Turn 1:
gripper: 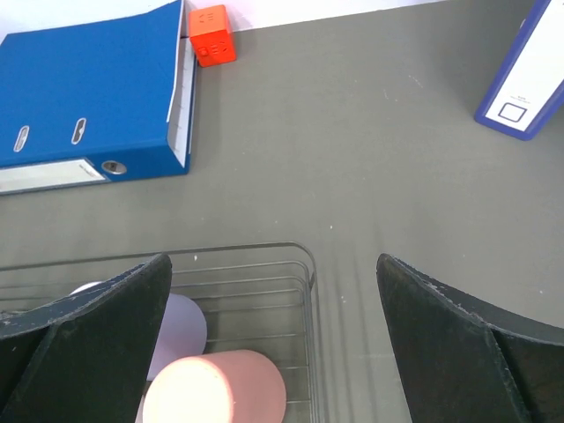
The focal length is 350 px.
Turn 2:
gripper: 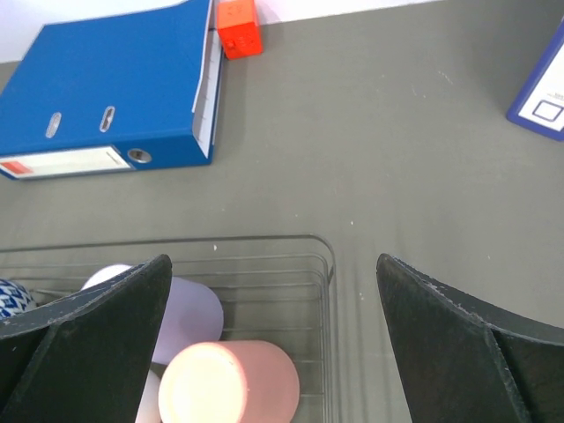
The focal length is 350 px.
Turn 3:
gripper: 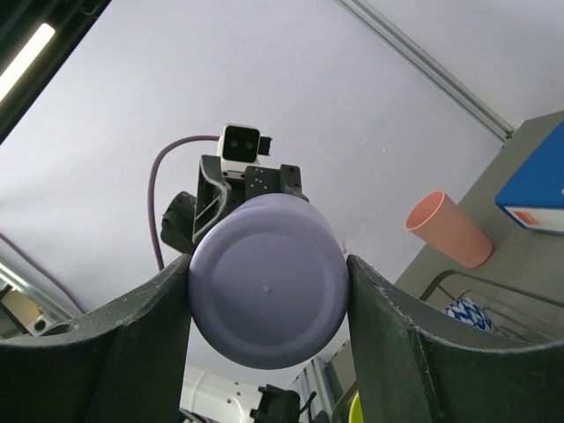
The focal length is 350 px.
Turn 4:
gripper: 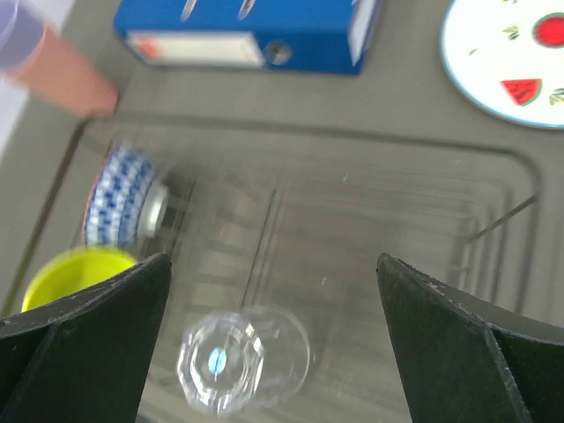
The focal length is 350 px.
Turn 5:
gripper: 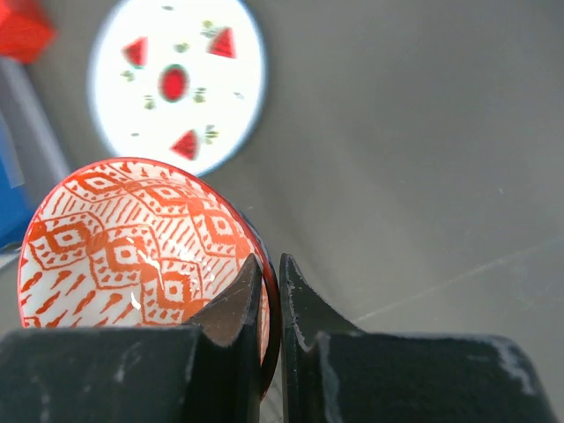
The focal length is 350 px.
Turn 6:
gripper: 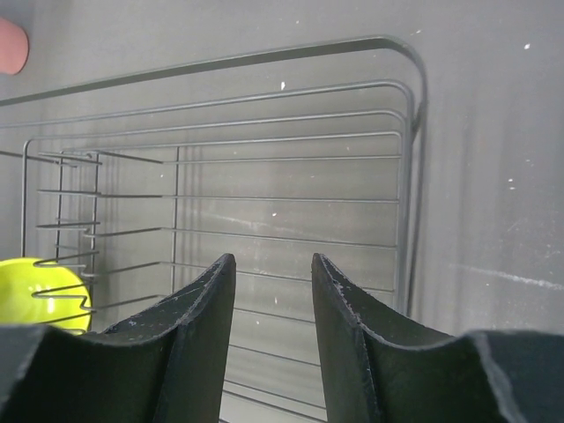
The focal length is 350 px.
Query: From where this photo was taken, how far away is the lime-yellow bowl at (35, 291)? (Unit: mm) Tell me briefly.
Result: Close to 331 millimetres.
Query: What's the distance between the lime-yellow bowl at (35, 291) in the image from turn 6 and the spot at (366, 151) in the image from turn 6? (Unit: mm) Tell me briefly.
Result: Close to 334 millimetres.
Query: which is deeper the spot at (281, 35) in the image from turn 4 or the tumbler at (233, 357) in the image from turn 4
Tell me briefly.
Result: The spot at (281, 35) in the image from turn 4 is more distant.
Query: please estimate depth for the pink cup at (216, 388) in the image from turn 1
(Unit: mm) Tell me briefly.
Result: It's roughly 216 millimetres from the lens.
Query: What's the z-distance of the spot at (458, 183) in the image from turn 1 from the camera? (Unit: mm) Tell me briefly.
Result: I'd estimate 416 millimetres.
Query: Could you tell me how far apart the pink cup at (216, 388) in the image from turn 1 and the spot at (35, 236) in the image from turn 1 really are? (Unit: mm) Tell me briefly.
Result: Around 395 millimetres.
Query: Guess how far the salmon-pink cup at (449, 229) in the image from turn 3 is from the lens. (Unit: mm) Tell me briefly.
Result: Looks like 553 millimetres.
